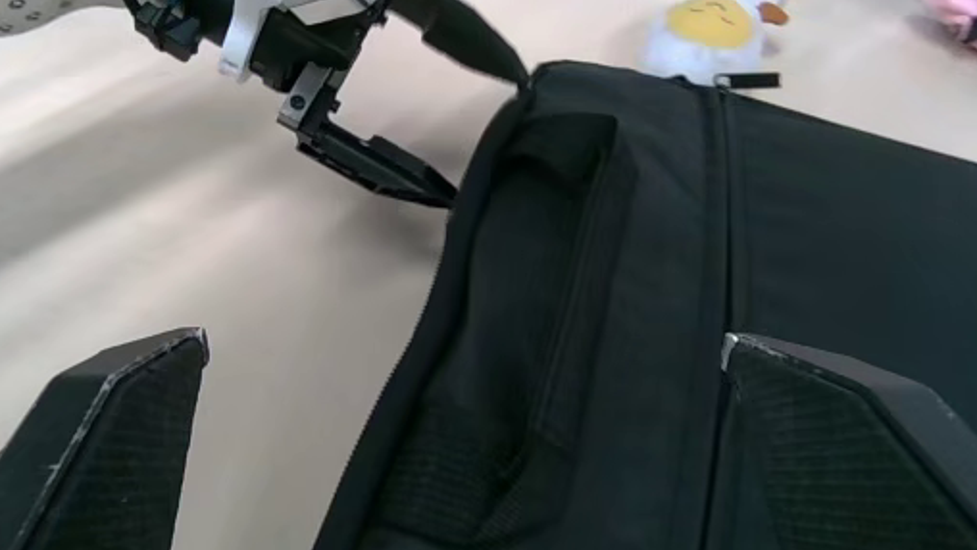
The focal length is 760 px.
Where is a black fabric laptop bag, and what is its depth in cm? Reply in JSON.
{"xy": [631, 522], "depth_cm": 20.7}
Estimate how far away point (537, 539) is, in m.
0.20
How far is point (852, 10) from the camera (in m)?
0.47
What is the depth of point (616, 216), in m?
0.28
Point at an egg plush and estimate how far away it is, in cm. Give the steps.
Position in the image: (712, 33)
Edge pixels: (661, 17), (760, 60)
Size in pixels = √((760 − 661)² + (60 − 17)²) = 108 px
Physical size ≈ 5.6 cm
Depth = focal length × physical size ÷ size in pixels = 760 × 5.6 ÷ 108 = 39.4 cm
